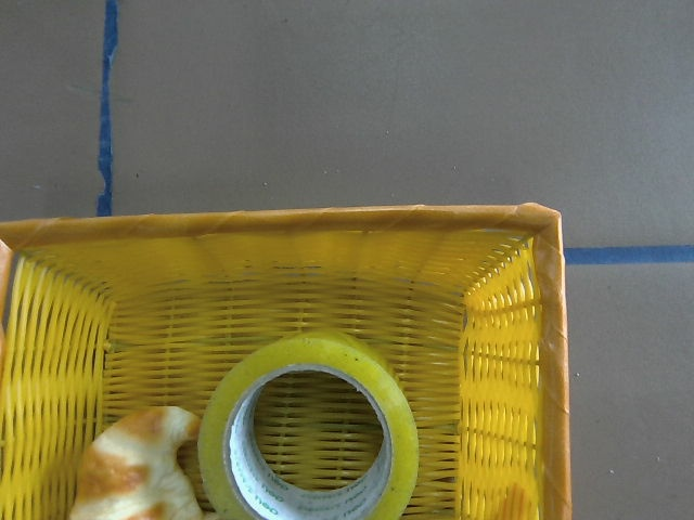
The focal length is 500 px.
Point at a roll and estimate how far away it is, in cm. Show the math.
Location: (244, 490)
Endpoints: (202, 425), (414, 425)
Apparent size = 414 - 202 = 212 px
Real size ≈ 10.4 cm
Distance = focal length * real size / apparent size = 500 * 10.4 / 212 = 24.5 cm
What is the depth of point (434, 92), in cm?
31.4
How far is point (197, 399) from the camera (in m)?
0.298
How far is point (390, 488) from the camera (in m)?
0.240
